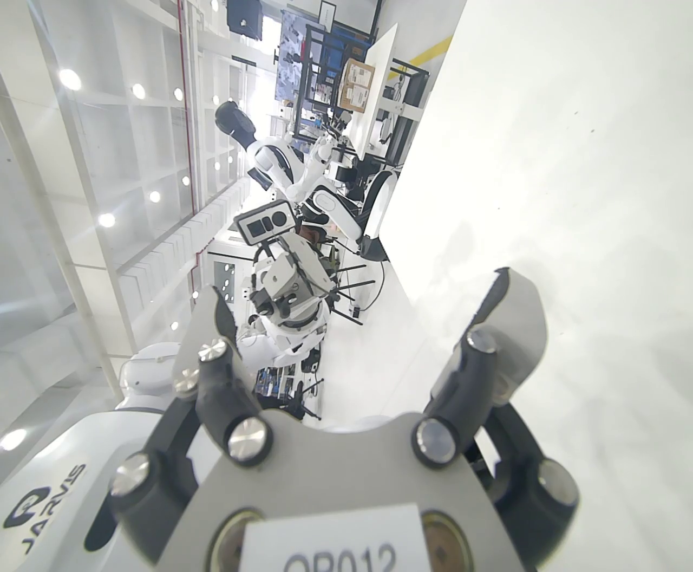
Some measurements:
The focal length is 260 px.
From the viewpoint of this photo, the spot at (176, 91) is 4535 millimeters away.
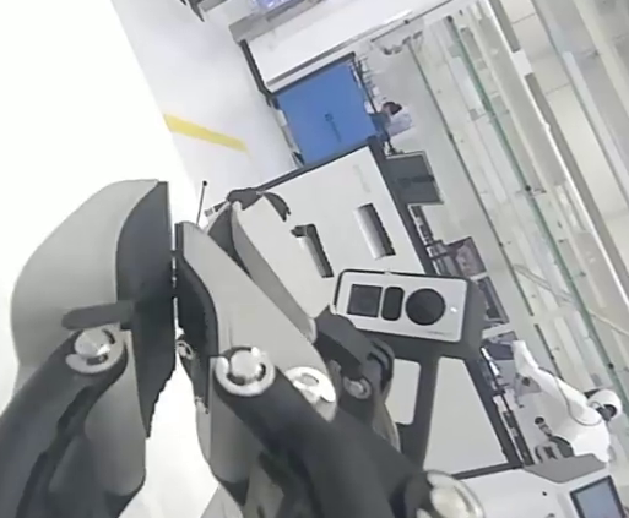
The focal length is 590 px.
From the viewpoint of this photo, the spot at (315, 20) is 3902 millimeters away.
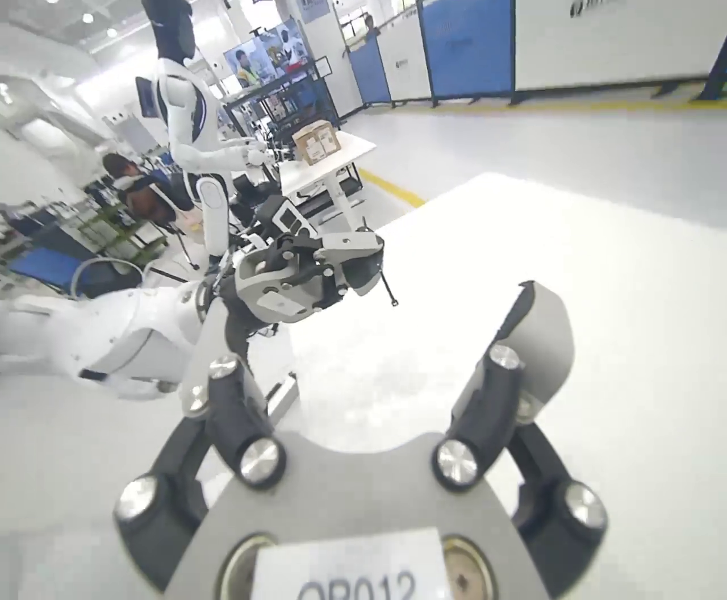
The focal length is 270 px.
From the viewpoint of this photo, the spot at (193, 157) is 1183 millimeters away.
